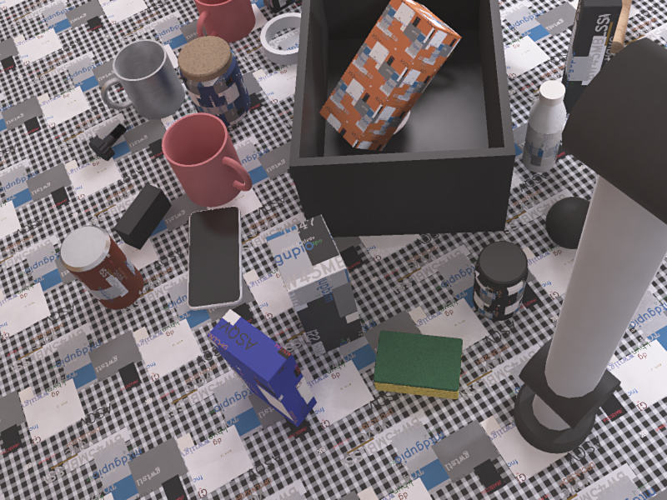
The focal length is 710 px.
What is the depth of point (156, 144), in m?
1.103
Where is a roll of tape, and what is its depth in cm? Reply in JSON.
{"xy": [274, 28], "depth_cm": 117.6}
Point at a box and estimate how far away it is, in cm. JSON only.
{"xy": [317, 284], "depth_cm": 74.3}
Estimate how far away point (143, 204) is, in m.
0.996
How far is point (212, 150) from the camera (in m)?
1.057
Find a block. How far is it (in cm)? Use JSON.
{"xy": [142, 216], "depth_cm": 98.8}
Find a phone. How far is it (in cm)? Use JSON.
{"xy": [214, 258], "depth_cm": 97.8}
